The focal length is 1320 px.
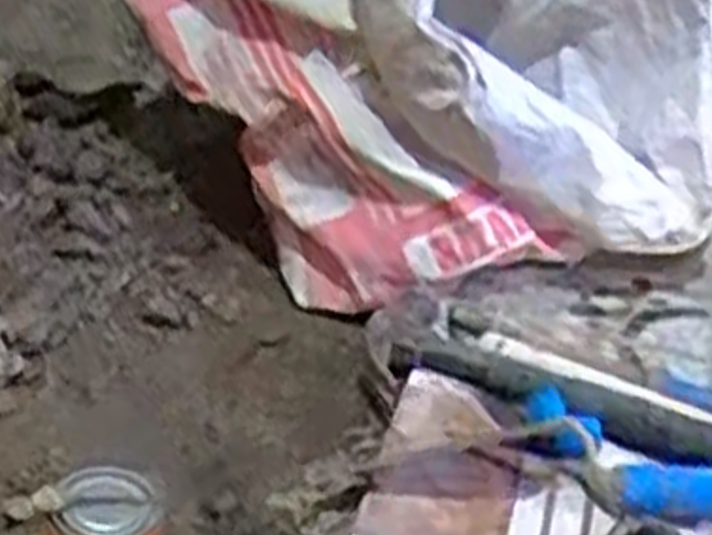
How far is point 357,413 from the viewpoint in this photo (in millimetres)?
923

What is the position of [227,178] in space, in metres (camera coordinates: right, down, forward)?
(-0.115, -0.079, 1.167)

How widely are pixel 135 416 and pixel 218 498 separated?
0.343 ft

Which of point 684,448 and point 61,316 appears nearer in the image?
point 684,448

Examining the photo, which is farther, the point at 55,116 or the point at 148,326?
the point at 55,116

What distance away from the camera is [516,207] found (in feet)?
3.334

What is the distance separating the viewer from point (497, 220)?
101.9 cm

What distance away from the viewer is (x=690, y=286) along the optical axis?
109.3 centimetres

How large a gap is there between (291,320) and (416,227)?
12.1 centimetres

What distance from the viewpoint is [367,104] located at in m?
1.036

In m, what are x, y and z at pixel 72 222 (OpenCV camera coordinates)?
(-0.234, -0.037, 1.068)

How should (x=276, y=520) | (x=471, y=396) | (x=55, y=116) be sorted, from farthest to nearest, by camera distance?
(x=55, y=116) → (x=471, y=396) → (x=276, y=520)

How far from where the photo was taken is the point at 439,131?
3.270 feet

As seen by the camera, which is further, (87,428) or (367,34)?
(367,34)

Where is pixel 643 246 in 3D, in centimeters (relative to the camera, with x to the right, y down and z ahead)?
(21.6, -1.6, 103.2)

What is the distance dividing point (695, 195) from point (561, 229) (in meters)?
0.107

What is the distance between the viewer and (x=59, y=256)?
1035 mm

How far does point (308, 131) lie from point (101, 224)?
7.47 inches

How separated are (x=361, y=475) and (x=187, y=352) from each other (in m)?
0.198

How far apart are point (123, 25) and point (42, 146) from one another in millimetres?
196

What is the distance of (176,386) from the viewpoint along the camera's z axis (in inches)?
37.37

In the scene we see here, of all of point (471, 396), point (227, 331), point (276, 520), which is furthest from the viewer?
point (227, 331)

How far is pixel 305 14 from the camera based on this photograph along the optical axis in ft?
3.469
